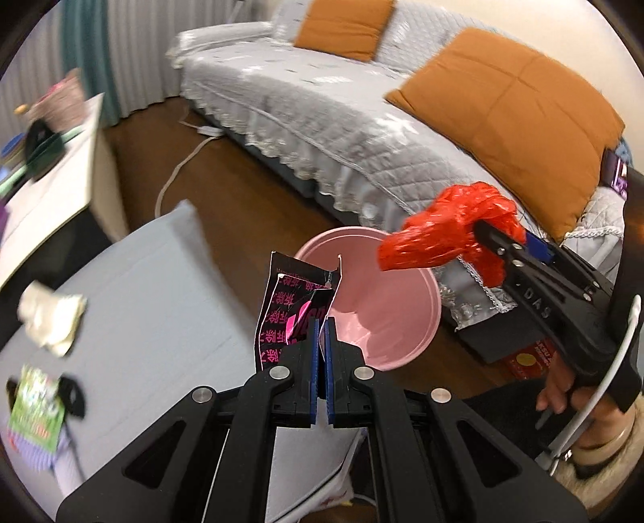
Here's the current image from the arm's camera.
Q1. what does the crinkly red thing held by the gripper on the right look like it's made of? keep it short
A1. thin plastic

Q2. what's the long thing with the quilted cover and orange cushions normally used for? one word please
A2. sitting

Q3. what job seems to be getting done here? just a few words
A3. putting rubbish in a bin

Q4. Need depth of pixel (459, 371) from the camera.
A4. 56.9cm

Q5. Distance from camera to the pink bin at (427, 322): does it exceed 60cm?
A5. No

